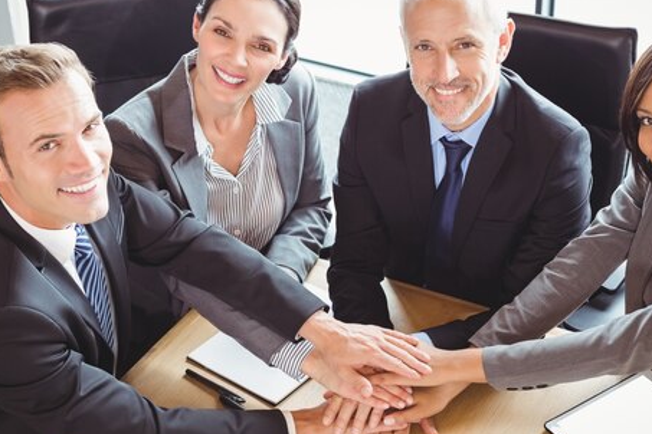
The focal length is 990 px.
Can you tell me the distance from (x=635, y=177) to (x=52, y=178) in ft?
3.82

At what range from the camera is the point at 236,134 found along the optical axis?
8.15 feet

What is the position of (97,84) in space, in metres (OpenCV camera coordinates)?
(-0.62, -0.36, 2.70)

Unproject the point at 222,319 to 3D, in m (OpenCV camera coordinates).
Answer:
(-0.21, 0.21, 2.05)

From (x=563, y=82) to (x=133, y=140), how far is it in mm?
1041

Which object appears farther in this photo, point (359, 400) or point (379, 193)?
point (379, 193)

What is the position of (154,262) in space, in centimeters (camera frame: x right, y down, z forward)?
(-36, 9, 209)

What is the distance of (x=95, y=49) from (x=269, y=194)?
0.63 metres

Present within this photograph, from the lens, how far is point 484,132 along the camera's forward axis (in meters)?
2.18

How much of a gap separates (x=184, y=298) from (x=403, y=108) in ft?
2.17

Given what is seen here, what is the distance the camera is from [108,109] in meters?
2.75

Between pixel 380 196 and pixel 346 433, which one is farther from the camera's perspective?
pixel 380 196

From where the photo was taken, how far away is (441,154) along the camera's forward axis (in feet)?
7.40

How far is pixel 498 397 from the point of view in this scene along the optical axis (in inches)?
74.3

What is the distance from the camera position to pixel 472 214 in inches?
87.4

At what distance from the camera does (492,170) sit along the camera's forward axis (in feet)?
7.15

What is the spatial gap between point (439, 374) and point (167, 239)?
63 centimetres

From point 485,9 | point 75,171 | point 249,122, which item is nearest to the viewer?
point 75,171

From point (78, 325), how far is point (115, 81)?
112 centimetres

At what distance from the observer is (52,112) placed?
175cm

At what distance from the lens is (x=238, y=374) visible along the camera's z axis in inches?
76.7

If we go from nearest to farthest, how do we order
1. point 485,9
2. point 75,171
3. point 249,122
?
point 75,171 < point 485,9 < point 249,122

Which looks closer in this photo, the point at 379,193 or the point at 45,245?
the point at 45,245
